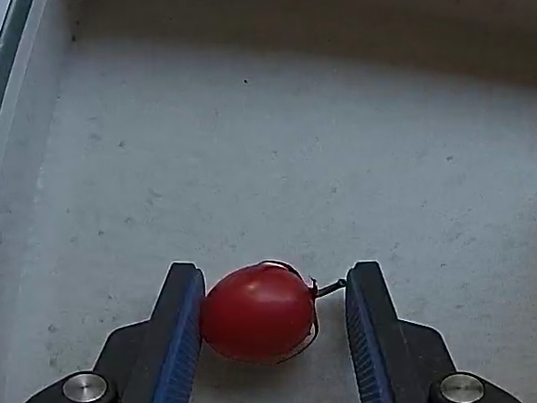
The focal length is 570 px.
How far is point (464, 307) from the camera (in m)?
0.130
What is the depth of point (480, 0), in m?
0.137
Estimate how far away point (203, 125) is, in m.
0.141
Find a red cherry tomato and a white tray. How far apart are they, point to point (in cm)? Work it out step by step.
Red cherry tomato: at (257, 312), depth ≈ 11.0 cm
White tray: at (216, 86), depth ≈ 14.4 cm
Offset in the image plane ≈ 4.9 cm
Depth offset = 14.4 − 11.0 = 3.4 cm
Distance = √(offset in the image plane² + depth offset²) = √(4.9² + 3.4²) = 6.0 cm
